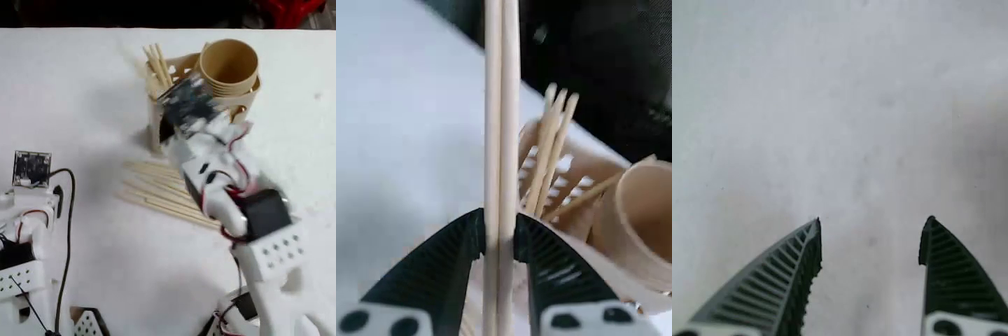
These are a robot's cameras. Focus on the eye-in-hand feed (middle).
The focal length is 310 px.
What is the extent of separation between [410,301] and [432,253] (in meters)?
0.023

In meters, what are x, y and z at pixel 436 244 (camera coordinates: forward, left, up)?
(0.110, 0.023, -0.026)

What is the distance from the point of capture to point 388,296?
0.084 metres

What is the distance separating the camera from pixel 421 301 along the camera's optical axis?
8.3 centimetres

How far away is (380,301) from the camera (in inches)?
3.24

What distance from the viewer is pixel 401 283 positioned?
3.55 inches

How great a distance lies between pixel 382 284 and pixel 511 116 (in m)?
0.072

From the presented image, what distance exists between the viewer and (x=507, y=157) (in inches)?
4.94

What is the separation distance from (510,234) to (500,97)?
57 mm

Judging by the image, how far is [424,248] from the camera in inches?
4.23

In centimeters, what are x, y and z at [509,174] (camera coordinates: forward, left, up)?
(12.7, -0.2, -0.2)

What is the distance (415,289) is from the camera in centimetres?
8.7

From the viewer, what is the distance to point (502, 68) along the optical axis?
0.119 meters

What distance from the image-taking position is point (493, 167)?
0.415ft

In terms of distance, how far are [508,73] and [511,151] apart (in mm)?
30

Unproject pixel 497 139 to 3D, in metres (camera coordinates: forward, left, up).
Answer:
(0.125, 0.002, 0.011)
